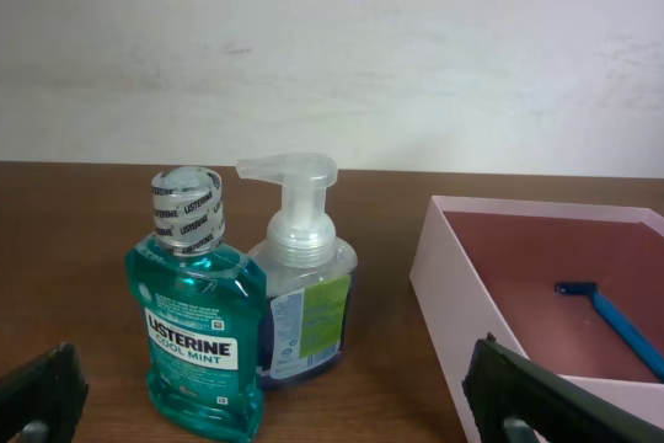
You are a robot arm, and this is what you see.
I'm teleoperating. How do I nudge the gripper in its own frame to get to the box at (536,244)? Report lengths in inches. In gripper coordinates, the offset from the fingertips to the box at (536,244) is 9.4 inches to the right, 4.2 inches down and 9.8 inches forward.
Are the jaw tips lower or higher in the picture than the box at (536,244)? In the picture, the jaw tips appear lower than the box at (536,244).
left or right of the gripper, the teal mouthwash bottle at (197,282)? Horizontally, the teal mouthwash bottle at (197,282) is offset from the gripper to the left.
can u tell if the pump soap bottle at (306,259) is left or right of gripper To reach the pump soap bottle at (306,259), the hand has to go right.
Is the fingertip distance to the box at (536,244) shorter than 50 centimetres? Yes.
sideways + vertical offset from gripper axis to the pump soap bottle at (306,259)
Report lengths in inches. Aligning the claw with the pump soap bottle at (306,259) in the end effector's frame takes 0.7 inches to the right and 1.9 inches down.
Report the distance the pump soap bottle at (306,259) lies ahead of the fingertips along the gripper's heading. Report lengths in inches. The approach depth from the fingertips to the pump soap bottle at (306,259) is about 5.0 inches.
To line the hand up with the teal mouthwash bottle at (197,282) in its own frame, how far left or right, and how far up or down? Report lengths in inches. The sideways and vertical offset from the gripper's axis to the teal mouthwash bottle at (197,282) is 1.5 inches to the left and 1.4 inches down.
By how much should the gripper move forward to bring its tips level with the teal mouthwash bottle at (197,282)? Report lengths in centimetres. Along the tool axis, the teal mouthwash bottle at (197,282) sits beyond the tool tip by 8.4 centimetres.
